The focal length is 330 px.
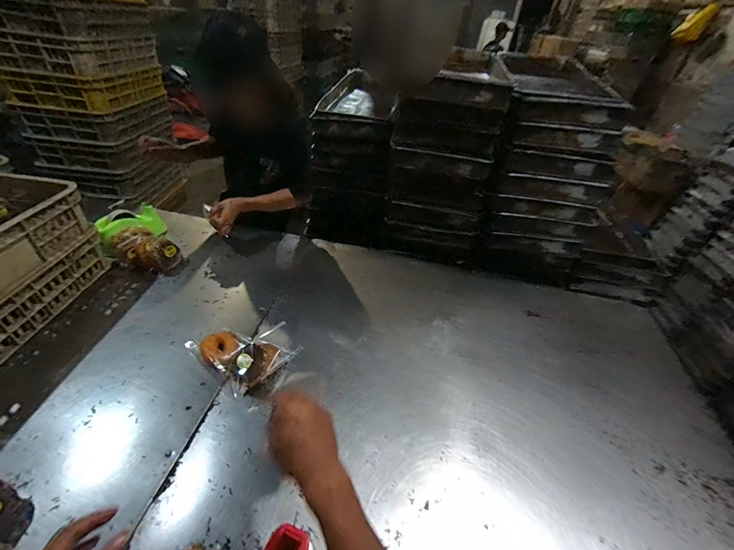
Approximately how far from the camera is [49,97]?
4.250ft

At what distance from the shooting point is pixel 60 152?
1.41 metres

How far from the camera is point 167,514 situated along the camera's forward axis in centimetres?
57.4

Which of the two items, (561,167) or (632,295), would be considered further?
(632,295)

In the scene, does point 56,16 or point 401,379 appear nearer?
point 401,379

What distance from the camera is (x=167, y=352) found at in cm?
81.4

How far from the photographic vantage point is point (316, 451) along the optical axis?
384mm

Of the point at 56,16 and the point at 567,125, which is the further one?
the point at 56,16

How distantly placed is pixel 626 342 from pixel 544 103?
2.503ft

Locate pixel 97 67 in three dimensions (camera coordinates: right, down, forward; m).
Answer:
(-1.068, -0.823, 1.311)

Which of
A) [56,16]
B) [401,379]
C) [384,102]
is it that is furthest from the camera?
[384,102]

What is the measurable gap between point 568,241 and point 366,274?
750mm

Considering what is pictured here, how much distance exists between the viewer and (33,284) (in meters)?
0.78

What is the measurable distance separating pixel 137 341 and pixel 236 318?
23.5cm

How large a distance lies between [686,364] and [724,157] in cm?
125.7

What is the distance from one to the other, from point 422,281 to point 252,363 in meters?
0.58

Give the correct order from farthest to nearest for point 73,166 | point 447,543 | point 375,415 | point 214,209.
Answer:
point 73,166 → point 214,209 → point 375,415 → point 447,543

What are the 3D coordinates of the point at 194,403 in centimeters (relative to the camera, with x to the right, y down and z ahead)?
(-38.0, 28.4, 72.8)

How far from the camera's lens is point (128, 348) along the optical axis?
31.80 inches

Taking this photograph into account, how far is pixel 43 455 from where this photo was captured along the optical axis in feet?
2.02

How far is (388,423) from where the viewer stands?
2.445 feet

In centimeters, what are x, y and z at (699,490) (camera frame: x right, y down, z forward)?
(69.2, 44.9, 68.7)

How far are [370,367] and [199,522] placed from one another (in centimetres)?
45.1
